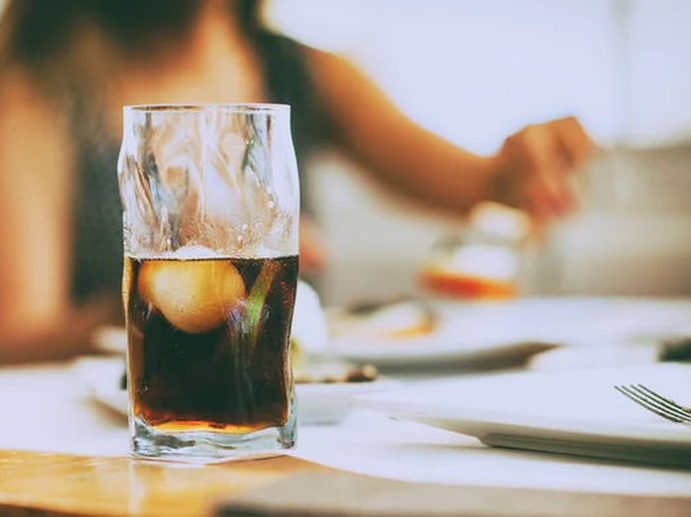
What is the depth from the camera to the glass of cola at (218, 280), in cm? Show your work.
Edges: (207, 103), (216, 458)
Physical size across the view ≈ 13.8 cm
Apparent size = √((216 − 207)² + (458 − 103)²) = 355 px
Focal length ≈ 1790 px
Distance from the camera = focal length × physical size ÷ apparent size = 1790 × 13.8 ÷ 355 = 69.6 cm
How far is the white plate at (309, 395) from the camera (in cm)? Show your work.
Edges: (74, 363), (392, 389)
Physical size across the view ≈ 14.1 cm
Apparent size = √((392 − 74)² + (389 − 363)²) = 319 px
Distance from the camera = focal length × physical size ÷ apparent size = 1790 × 14.1 ÷ 319 = 79.1 cm
